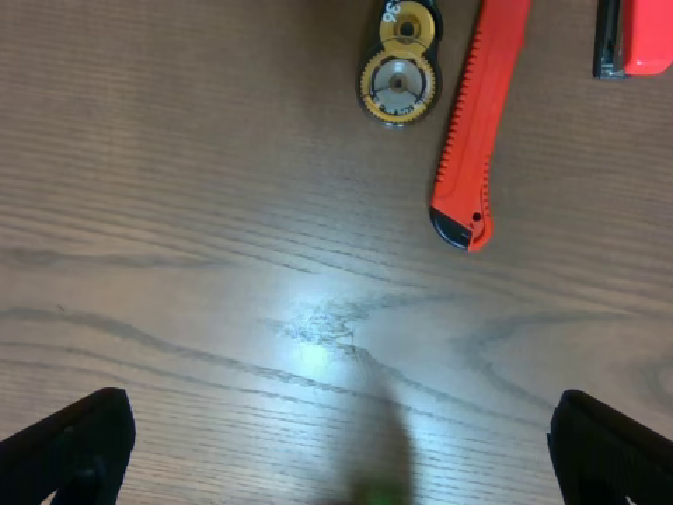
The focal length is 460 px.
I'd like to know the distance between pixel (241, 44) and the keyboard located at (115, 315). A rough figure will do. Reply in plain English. No keyboard in view, so I can't say.
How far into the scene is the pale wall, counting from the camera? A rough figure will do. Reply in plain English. I'd need a view that shows the pale wall, and this one doesn't.
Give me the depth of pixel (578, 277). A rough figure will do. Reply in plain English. About 274 millimetres.
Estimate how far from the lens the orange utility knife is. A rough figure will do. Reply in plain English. That's 248 millimetres.
